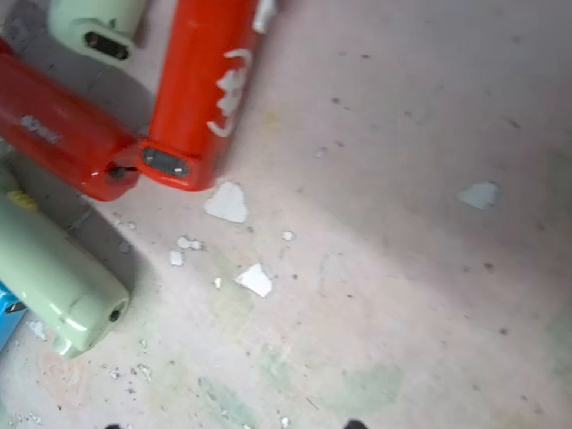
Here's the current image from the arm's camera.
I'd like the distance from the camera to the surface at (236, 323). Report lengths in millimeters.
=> 188 mm
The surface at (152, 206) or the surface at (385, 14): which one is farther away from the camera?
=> The surface at (152, 206)
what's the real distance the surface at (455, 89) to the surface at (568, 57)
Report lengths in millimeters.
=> 34 mm
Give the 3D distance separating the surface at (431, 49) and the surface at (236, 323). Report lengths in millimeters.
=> 135 mm
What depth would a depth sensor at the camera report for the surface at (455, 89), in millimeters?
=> 161 mm
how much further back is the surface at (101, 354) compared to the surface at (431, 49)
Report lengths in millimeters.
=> 46 mm
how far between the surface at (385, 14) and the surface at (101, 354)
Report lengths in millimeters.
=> 207 mm
